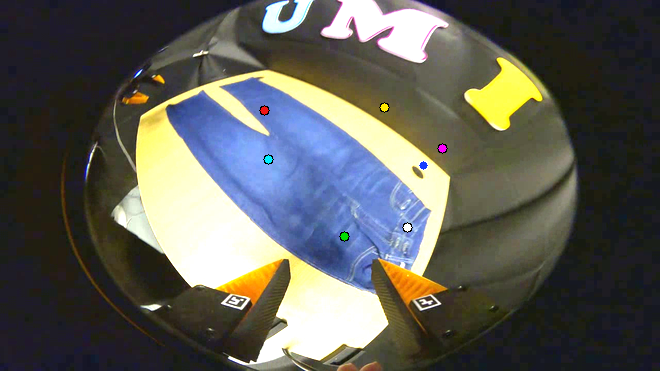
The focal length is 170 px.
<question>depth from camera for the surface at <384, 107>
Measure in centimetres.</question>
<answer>50.4 cm</answer>
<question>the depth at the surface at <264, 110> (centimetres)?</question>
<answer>39.6 cm</answer>
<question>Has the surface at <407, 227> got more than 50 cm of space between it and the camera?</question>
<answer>No</answer>
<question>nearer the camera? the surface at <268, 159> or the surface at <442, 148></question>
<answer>The surface at <268, 159></answer>
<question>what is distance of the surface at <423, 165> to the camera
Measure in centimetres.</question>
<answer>49.8 cm</answer>
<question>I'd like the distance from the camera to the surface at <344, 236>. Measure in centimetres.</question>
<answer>27.1 cm</answer>
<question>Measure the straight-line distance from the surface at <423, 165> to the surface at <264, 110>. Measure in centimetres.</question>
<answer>54.1 cm</answer>
